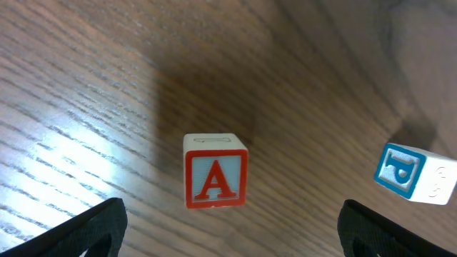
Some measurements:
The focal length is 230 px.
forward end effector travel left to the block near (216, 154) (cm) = 2.0
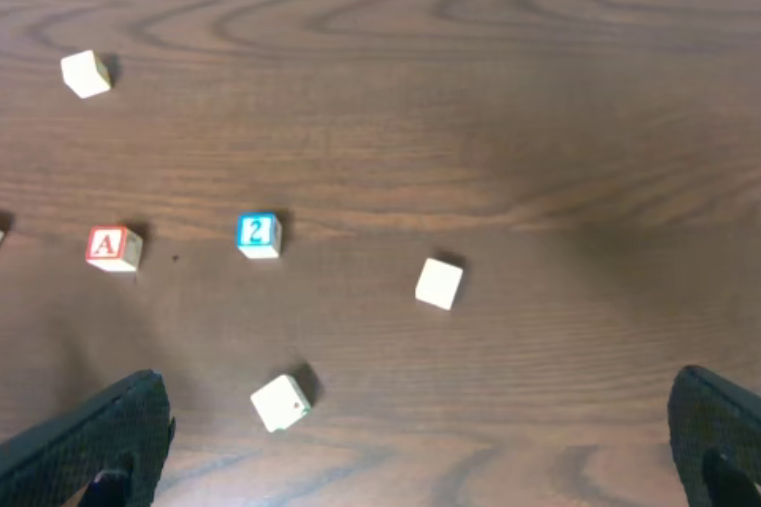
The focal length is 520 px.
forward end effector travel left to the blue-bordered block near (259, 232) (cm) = 31.7
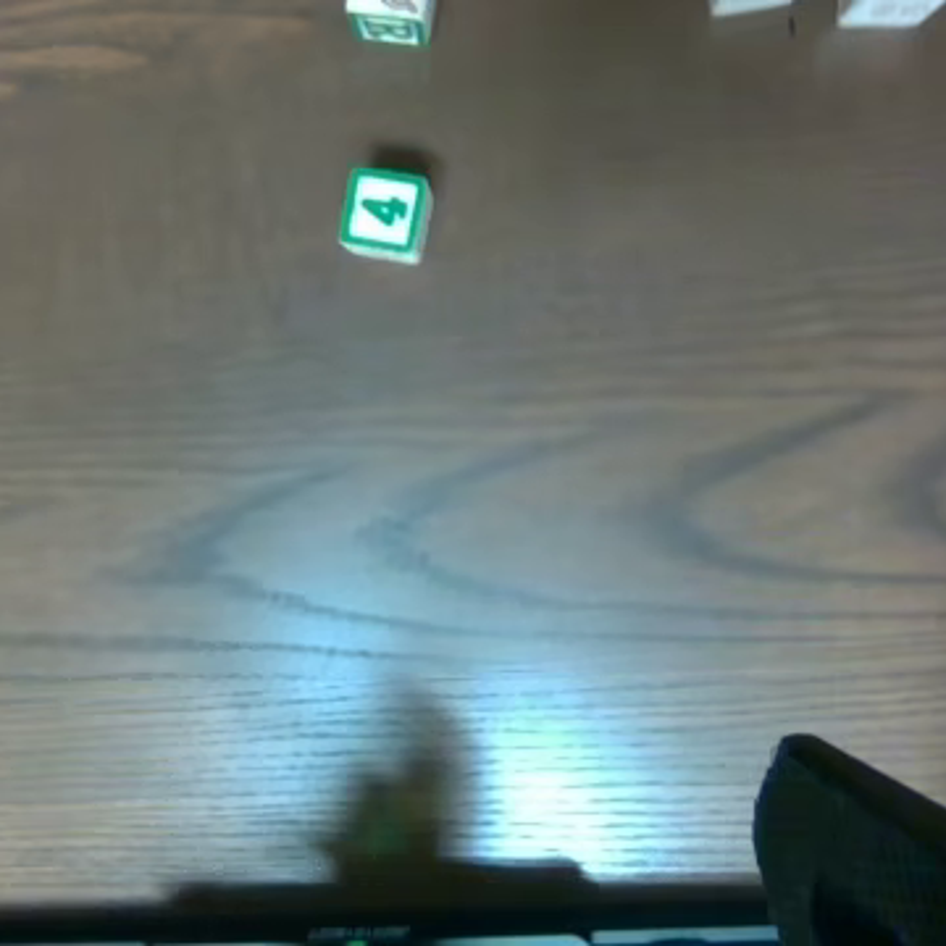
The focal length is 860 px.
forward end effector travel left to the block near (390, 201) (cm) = 26.5
